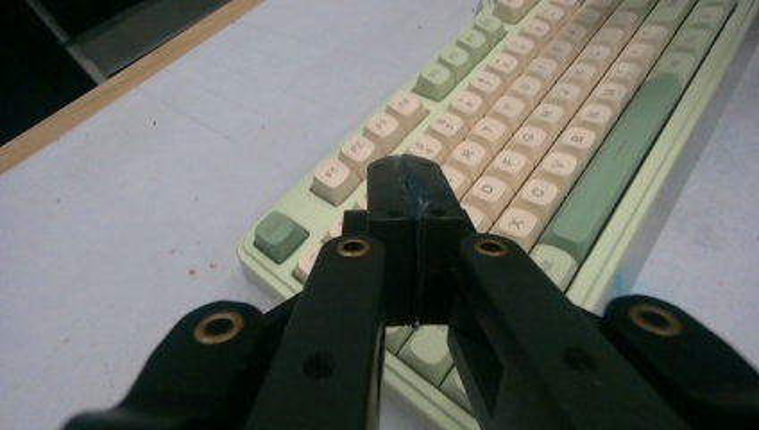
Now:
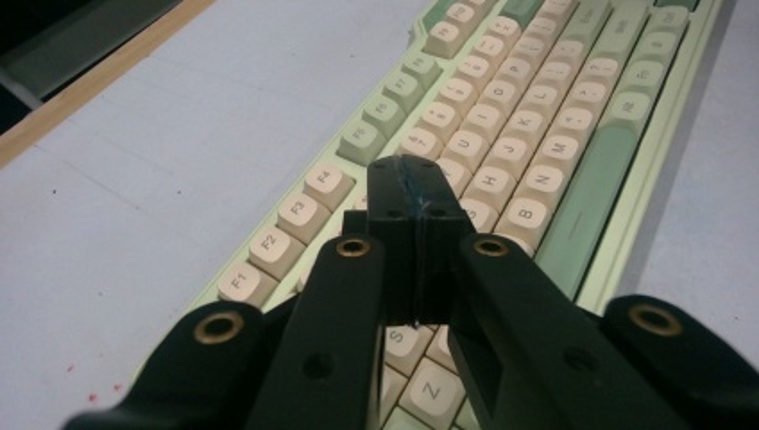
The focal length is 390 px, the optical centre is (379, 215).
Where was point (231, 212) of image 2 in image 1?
[310, 143]
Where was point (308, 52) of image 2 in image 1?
[380, 23]
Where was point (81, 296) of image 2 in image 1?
[180, 200]
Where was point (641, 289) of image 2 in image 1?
[673, 215]
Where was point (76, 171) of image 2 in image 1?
[172, 108]
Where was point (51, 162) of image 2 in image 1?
[150, 100]
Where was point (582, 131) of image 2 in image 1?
[631, 81]
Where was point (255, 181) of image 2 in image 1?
[331, 121]
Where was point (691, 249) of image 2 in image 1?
[723, 186]
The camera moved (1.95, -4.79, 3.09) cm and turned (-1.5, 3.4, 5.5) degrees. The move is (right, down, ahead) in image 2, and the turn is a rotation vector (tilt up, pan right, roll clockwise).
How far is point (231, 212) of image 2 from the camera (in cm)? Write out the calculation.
Match in image 1: (310, 143)
Lens distortion: small
Corrected for the turn = (310, 143) rotated by (1.5, -3.4, -5.5) degrees = (278, 140)
Disparity in y = 140 − 212 = -72 px
Pixels from centre = 140 − 215 = -75 px
Depth = (focal length × move down − pixels from centre × move ahead) ÷ disparity = (390 × (-4.79) − (-75) × 3.09) ÷ (-72) = (-1868.1 − (-231.75)) ÷ (-72) = -1636.35 ÷ (-72) = 22.7 cm
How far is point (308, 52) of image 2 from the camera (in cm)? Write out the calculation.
Match in image 1: (380, 23)
Lens distortion: small
Corrected for the turn = (380, 23) rotated by (1.5, -3.4, -5.5) degrees = (337, 11)
Disparity in y = 11 − 52 = -41 px
Pixels from centre = 11 − 215 = -204 px
Depth = (focal length × move down − pixels from centre × move ahead) ÷ disparity = (390 × (-4.79) − (-204) × 3.09) ÷ (-41) = (-1868.1 − (-630.36)) ÷ (-41) = -1237.74 ÷ (-41) = 30.2 cm
